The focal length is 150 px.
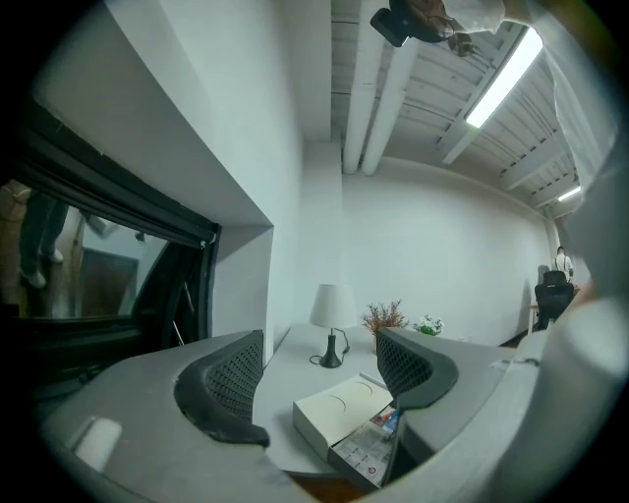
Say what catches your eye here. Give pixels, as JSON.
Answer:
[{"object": "lit tube light", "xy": [504, 76]}]

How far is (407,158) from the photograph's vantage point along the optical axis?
139.3 centimetres

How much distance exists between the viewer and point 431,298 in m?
1.212

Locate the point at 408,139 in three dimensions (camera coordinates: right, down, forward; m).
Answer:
(1.195, -1.437, 1.424)

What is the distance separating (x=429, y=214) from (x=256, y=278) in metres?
1.794

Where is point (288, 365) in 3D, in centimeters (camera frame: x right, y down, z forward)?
(-10.8, 47.5, 52.7)

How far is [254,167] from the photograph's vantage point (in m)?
0.407

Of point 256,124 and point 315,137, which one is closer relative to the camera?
point 256,124

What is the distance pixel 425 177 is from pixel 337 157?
3.712ft

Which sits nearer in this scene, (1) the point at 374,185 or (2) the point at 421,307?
(2) the point at 421,307

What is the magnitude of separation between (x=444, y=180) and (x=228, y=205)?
2354 millimetres

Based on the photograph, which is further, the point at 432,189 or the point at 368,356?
the point at 432,189

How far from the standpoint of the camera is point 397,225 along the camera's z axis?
1378mm

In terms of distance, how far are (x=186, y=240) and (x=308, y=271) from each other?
2.862ft

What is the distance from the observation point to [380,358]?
0.264ft

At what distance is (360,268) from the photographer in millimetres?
1325

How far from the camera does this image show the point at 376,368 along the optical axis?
19.67 inches

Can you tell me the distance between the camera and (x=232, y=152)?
0.288m
